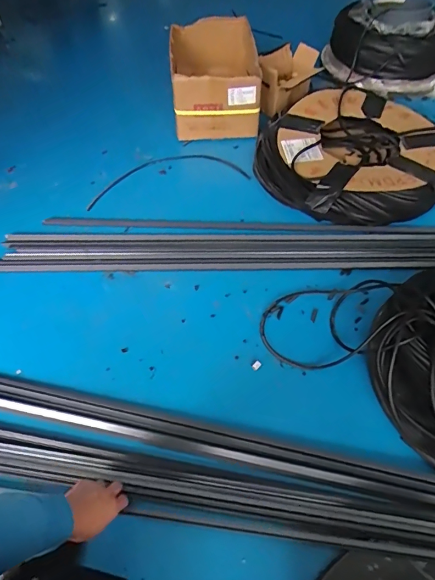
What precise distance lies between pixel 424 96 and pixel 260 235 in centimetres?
86.6

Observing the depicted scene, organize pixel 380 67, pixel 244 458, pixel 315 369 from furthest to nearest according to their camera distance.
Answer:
1. pixel 380 67
2. pixel 315 369
3. pixel 244 458

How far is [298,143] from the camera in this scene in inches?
45.52

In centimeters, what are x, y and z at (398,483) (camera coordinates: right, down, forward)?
(30.0, 32.0, 68.1)

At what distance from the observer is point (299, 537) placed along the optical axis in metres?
0.65

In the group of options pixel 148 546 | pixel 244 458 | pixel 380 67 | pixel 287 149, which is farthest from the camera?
pixel 380 67

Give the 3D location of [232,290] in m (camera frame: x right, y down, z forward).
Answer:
(0.035, 0.001, 0.959)

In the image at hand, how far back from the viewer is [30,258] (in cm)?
100.7

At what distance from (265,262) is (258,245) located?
52 millimetres

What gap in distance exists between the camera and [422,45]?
52.39 inches

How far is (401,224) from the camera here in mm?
1042

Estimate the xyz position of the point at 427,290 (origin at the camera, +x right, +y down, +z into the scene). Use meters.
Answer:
(0.412, 0.001, 0.807)

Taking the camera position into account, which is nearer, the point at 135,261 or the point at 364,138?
the point at 135,261

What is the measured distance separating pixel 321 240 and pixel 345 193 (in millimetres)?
137

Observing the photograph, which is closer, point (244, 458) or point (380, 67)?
point (244, 458)

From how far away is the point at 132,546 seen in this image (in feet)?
2.13

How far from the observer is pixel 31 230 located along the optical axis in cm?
104.9

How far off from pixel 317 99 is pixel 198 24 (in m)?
0.44

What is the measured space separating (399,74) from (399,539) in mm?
1357

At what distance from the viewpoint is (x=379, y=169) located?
3.565 feet

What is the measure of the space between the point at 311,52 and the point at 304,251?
70.2 centimetres

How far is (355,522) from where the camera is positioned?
0.66m

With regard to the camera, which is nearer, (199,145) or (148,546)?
(148,546)
